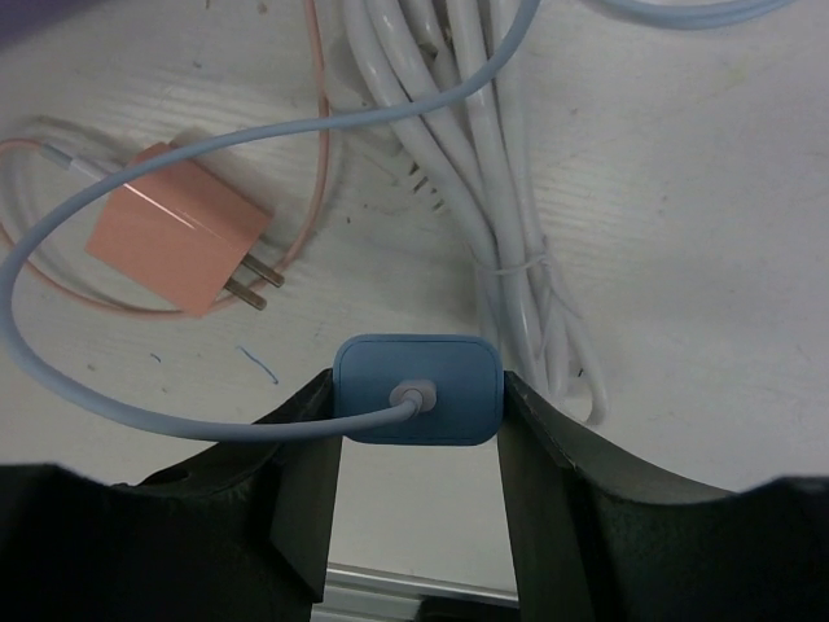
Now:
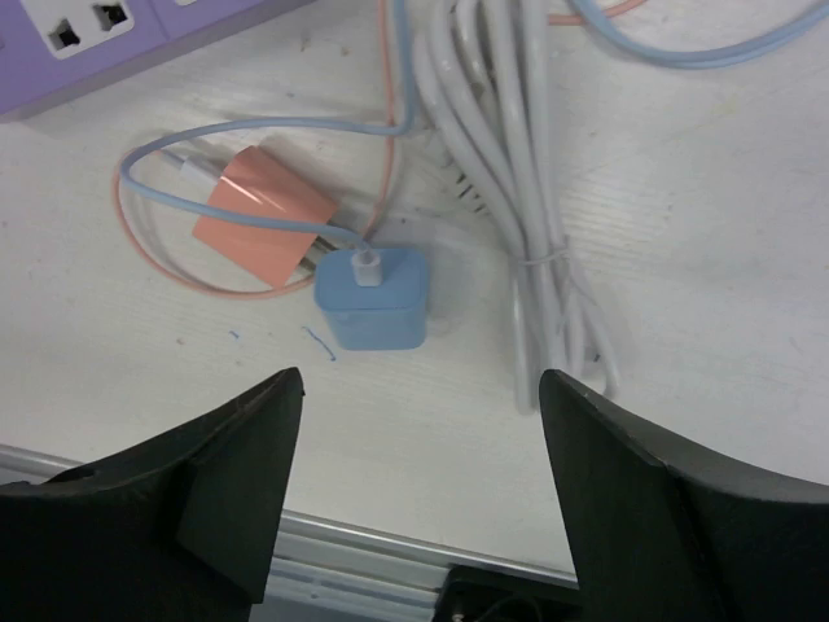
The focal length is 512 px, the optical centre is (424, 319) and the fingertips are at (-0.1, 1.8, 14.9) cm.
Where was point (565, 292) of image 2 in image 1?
[545, 304]
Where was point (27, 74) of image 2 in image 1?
out of view
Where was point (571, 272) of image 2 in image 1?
[552, 282]
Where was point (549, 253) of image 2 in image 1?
[526, 259]
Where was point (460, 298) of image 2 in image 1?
[420, 312]
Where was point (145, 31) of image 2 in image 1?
out of view
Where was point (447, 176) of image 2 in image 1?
[397, 167]
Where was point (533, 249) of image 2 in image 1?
[505, 256]
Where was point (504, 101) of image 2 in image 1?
[466, 74]
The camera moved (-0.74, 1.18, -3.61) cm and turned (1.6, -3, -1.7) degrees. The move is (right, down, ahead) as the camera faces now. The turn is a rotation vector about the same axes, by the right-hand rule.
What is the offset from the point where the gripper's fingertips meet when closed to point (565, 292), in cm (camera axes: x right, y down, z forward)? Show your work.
In image 1: (545, 304)
Lens distortion: small
With the camera's turn undone = (545, 304) rotated by (-1.6, 3, 1.7) degrees = (574, 322)
Parallax in y = 322 - 292 = 30 px
Pixels from centre = 322 - 319 = 3 px
Depth = (focal length × move down - pixels from centre × move ahead) / parallax = (512 × 1.18 - 3 × (-3.61)) / 30 = (604.16 - (-10.83)) / 30 = 614.99 / 30 = 20.5 cm
Right of the camera = (x - centre x) × depth / focal length = (565 - 424) × 20.5 / 512 = 5.6 cm
Down from the camera = (y - centre y) × depth / focal length = (292 - 319) × 20.5 / 512 = -1.1 cm
From the fingertips = (right, down, depth) - fingertips = (5.6, -1.1, 20.5) - (-0.1, 1.8, 14.9) = (5.7, -2.9, 5.6) cm
Between the fingers? no
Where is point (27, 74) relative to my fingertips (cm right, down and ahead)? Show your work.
In image 1: out of view, so can't triangulate
Depth ≈ 17.1 cm
Right of the camera ≈ -13.5 cm
Down from the camera ≈ -8.3 cm
From the fingertips = (right, down, depth) - fingertips = (-13.5, -8.3, 17.1) - (-0.1, 1.8, 14.9) = (-13.4, -10.1, 2.2) cm
Between the fingers? no
